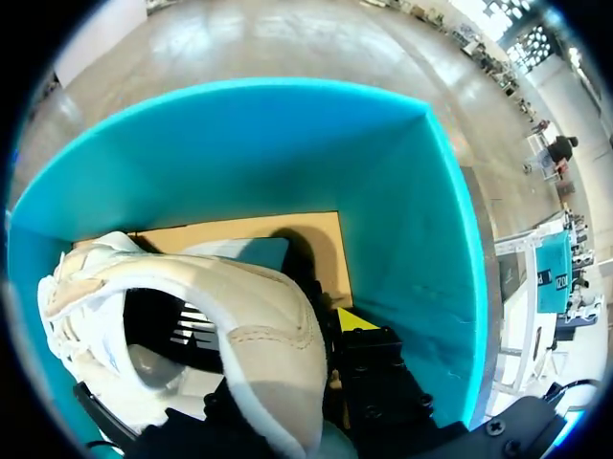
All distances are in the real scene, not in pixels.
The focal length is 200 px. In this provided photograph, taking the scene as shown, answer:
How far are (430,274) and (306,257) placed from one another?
115 mm

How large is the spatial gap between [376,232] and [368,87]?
8.9 cm

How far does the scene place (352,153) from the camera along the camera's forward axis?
0.099 m

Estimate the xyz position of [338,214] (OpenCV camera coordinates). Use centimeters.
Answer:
(1.8, -1.9, 19.1)

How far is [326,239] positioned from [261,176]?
9.6 centimetres

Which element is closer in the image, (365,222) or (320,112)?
(320,112)

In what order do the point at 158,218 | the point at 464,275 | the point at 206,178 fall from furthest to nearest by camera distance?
1. the point at 158,218
2. the point at 206,178
3. the point at 464,275

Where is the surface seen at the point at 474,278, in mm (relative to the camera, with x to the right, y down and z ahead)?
(60, 17, 61)

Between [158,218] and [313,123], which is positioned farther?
[158,218]

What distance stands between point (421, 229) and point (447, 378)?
8.0 cm

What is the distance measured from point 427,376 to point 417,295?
0.170 ft

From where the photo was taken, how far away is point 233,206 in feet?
0.458

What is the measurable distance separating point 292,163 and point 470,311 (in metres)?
0.110

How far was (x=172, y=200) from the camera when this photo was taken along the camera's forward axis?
0.106 meters

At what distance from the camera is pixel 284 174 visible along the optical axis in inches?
4.37

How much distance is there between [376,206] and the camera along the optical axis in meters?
0.123

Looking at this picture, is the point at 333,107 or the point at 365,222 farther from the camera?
the point at 365,222

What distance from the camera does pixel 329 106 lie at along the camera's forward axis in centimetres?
6.5

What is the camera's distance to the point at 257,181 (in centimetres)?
11.2

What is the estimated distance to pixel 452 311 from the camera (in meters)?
0.071

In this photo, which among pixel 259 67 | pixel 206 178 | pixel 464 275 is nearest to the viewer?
pixel 464 275

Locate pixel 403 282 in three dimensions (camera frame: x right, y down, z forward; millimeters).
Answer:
(48, 27, 106)

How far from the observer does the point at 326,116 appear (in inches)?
2.74
